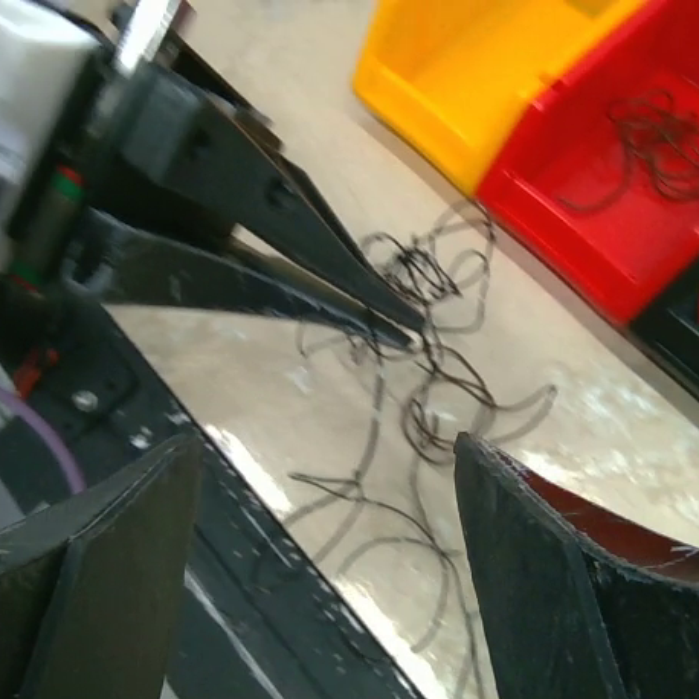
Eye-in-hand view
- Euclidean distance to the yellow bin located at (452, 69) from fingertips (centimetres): 38
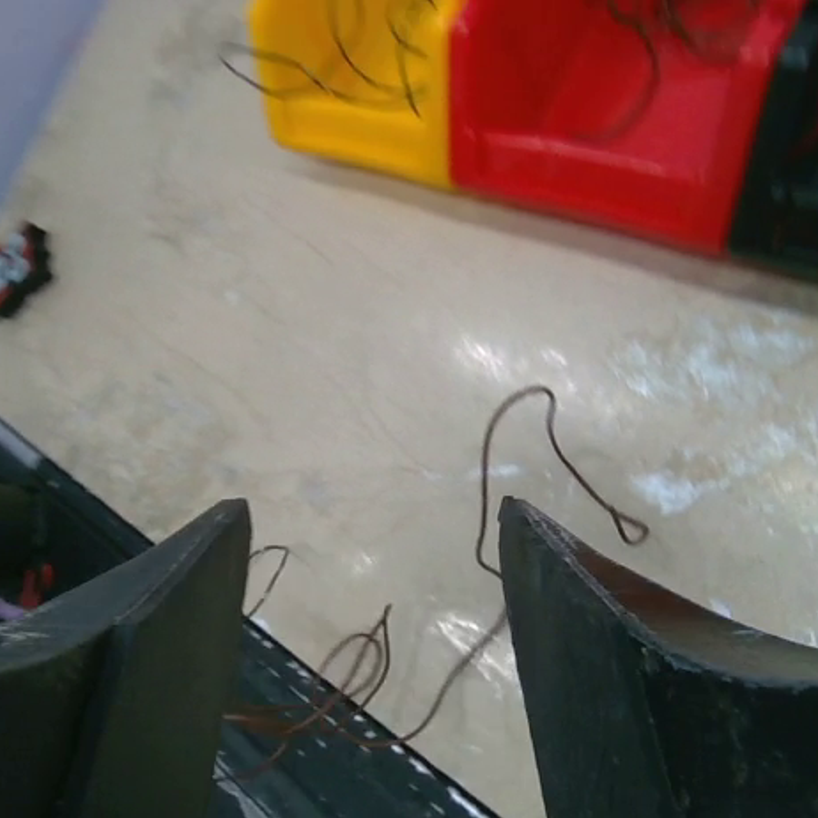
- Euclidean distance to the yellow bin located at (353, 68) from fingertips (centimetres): 32
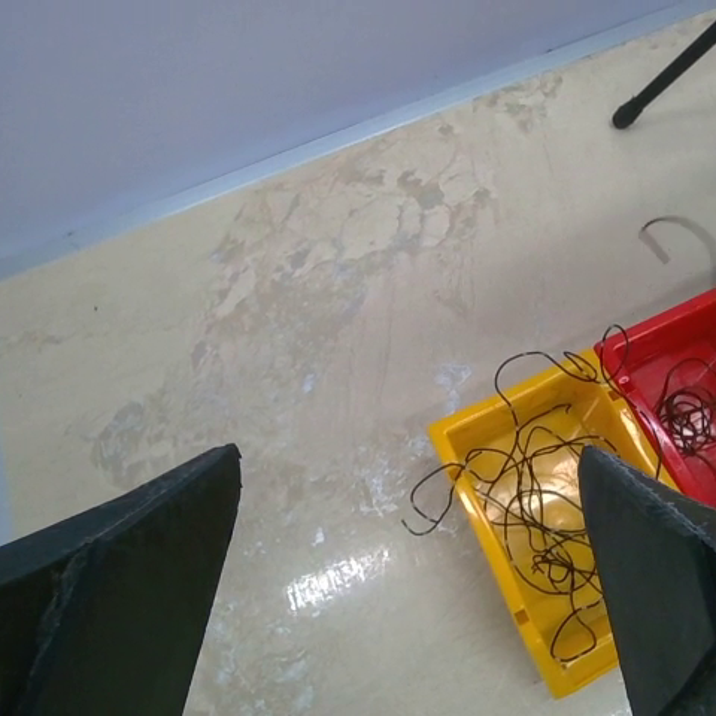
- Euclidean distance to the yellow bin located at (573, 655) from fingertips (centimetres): 26
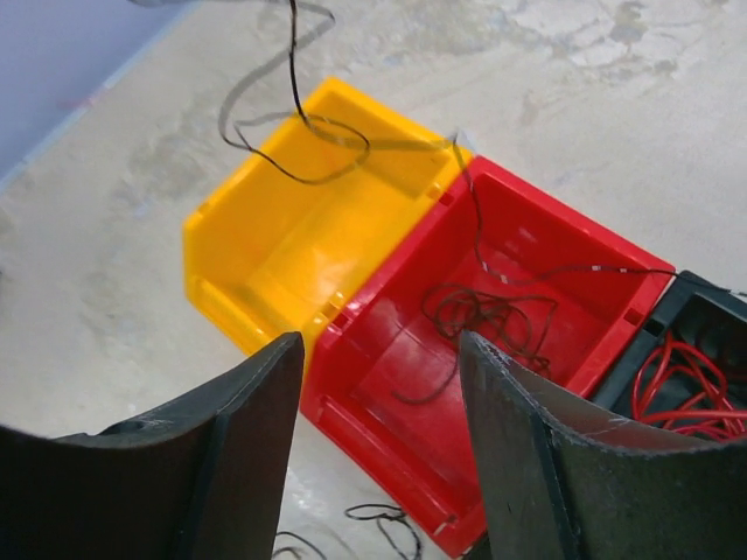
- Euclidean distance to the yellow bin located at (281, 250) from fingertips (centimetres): 22
